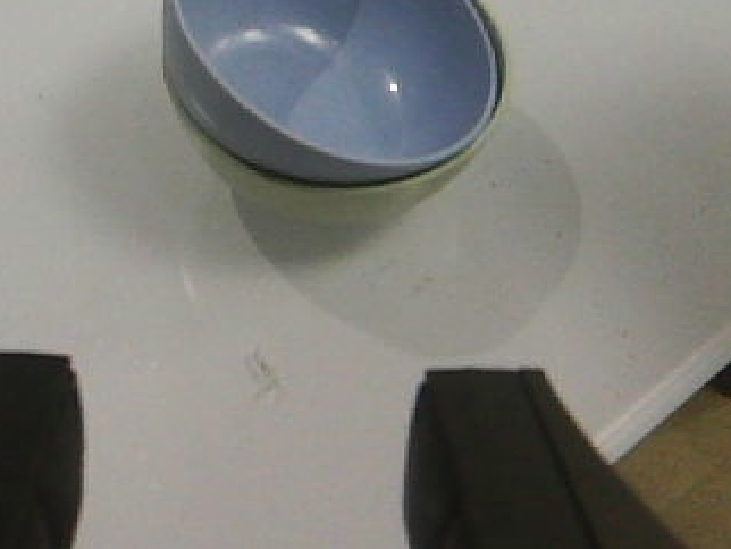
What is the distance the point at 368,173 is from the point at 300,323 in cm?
7.2

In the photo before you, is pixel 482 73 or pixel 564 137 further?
pixel 564 137

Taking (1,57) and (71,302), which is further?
(1,57)

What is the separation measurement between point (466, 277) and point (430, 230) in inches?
0.99

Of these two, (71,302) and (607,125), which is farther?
(607,125)

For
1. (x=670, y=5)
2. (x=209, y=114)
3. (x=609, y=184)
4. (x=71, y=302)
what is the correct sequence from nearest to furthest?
(x=209, y=114)
(x=71, y=302)
(x=609, y=184)
(x=670, y=5)

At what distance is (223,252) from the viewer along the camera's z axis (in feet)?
1.436

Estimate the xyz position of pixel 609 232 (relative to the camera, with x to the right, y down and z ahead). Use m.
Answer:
(0.098, -0.018, 0.462)

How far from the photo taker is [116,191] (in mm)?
447

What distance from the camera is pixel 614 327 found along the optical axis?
1.442 feet

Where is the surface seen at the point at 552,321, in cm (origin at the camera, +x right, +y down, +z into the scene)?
(7.1, 1.7, 43.8)

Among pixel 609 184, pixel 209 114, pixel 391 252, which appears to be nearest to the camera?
pixel 209 114

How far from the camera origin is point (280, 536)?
1.258 ft

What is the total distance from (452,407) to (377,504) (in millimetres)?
290

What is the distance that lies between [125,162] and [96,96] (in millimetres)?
38

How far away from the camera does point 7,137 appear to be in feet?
1.495

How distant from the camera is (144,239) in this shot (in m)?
0.437

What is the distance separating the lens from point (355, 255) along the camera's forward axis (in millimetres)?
443

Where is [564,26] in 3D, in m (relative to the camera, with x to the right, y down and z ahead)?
(0.092, -0.115, 0.520)

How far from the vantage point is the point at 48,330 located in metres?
0.412

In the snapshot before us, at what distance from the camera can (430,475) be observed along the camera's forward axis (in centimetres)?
11.0

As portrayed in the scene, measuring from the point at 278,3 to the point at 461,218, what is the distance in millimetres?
119

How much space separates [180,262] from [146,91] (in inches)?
3.50
